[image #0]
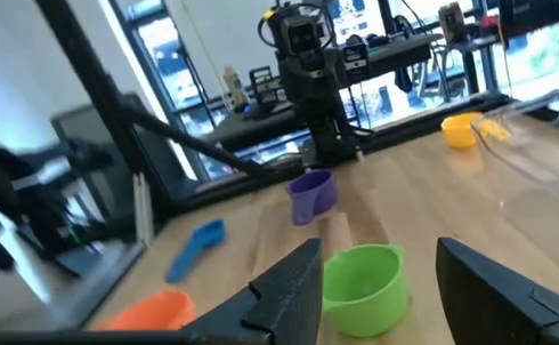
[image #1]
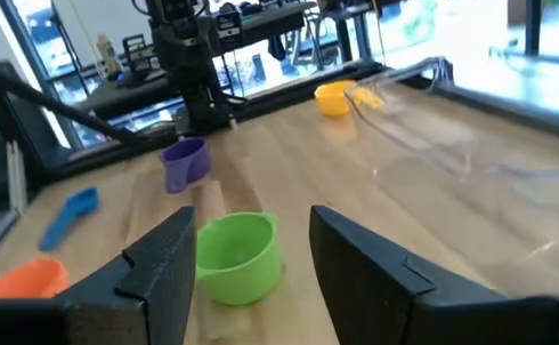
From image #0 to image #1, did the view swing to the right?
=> yes
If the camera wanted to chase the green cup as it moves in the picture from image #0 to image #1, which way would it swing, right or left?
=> left
